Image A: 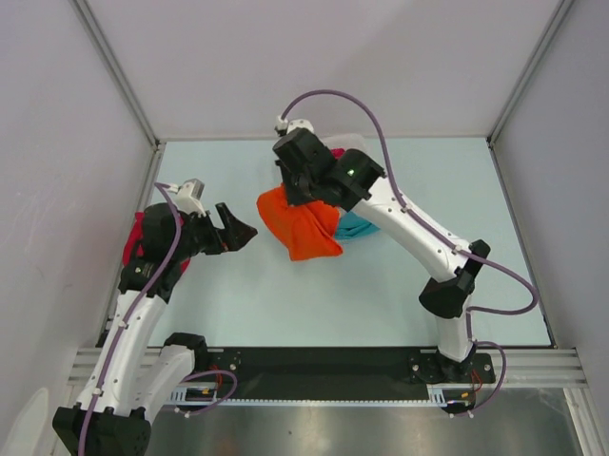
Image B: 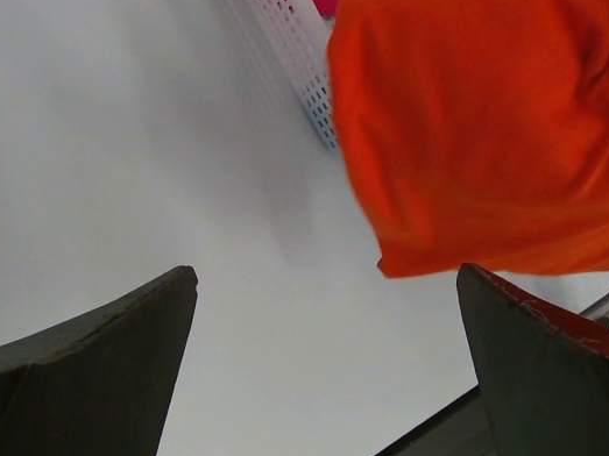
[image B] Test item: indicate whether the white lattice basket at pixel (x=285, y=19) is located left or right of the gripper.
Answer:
left
